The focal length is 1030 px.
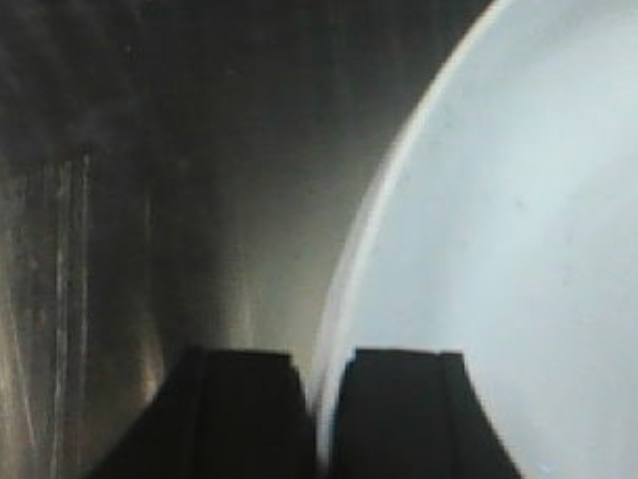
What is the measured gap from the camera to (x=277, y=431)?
0.10m

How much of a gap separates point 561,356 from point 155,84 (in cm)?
9.1

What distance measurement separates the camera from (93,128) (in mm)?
192

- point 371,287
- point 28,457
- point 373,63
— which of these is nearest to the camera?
point 371,287

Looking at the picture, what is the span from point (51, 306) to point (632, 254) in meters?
0.10

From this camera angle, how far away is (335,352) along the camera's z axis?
0.375 ft

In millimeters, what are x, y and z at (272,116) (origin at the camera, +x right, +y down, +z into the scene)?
(-9, -24, 201)

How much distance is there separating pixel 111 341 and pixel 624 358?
0.288ft

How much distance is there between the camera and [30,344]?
18.6cm

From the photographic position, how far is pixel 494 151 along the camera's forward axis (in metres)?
0.15

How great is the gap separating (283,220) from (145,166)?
2.8cm

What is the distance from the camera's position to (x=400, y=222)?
143 mm

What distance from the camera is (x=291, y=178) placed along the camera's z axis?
198 mm

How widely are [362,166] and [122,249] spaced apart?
49 mm

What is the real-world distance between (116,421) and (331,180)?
6.0cm

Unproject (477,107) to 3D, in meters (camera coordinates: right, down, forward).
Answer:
(0.023, -0.019, 0.151)

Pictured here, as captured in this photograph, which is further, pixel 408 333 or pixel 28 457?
pixel 28 457

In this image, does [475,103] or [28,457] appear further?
[28,457]

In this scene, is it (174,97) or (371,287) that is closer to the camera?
(371,287)

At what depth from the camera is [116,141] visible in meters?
0.19

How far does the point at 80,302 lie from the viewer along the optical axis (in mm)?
188

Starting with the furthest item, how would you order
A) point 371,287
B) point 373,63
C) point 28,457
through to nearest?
1. point 373,63
2. point 28,457
3. point 371,287

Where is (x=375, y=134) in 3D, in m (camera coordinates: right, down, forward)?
(0.011, -0.021, 0.202)
